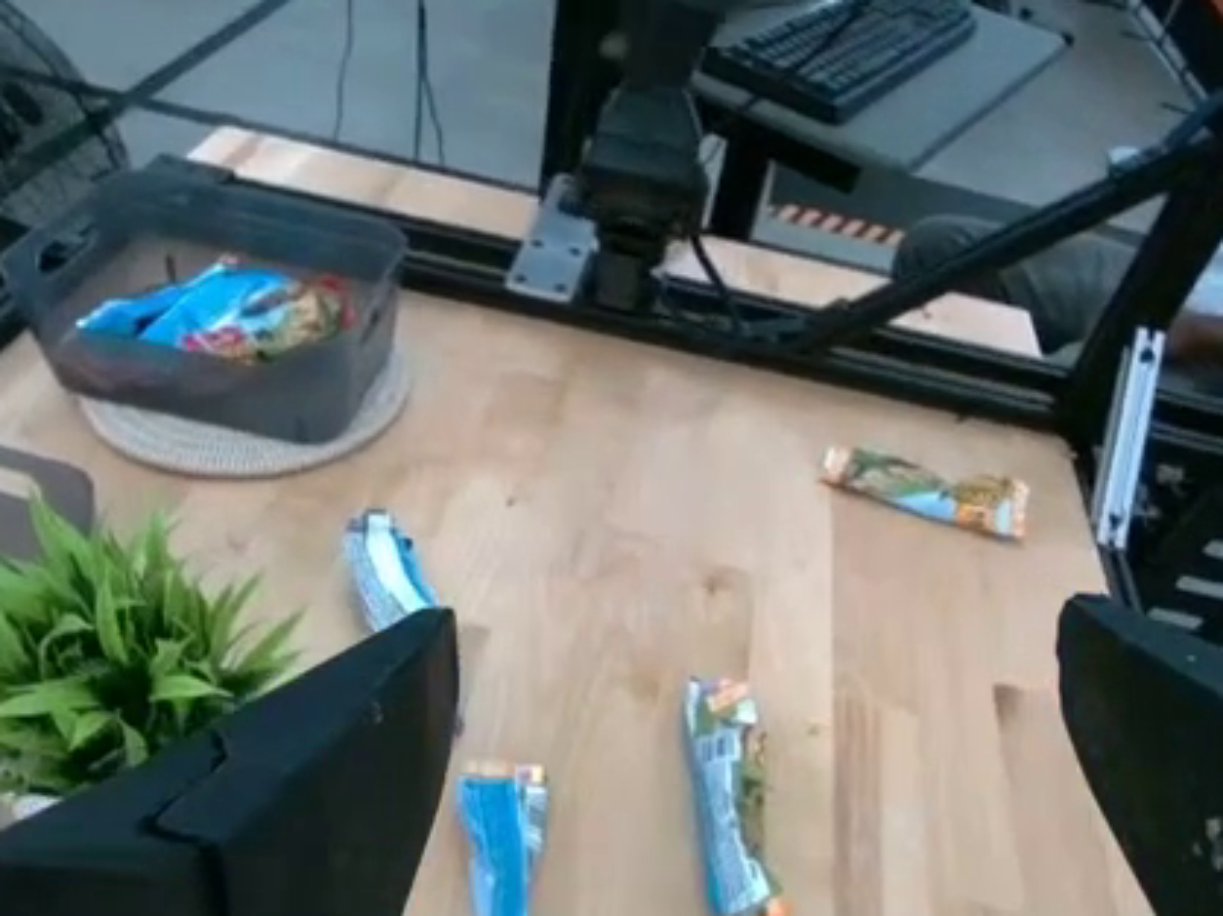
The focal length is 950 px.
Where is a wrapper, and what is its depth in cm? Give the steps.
Position in the image: (978, 501)
Opposite edges: (822, 471), (1025, 511)
Size in the image = sqrt((1025 - 822)^2 + (511 - 471)^2) = 207 px
Actual size ≈ 14.2 cm
Depth = focal length * actual size / size in the image = 950 * 14.2 / 207 = 65.2 cm
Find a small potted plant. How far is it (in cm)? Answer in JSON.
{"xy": [92, 659], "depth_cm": 31.5}
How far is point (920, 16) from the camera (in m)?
1.167
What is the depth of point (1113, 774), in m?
0.094
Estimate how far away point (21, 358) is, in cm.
58.6
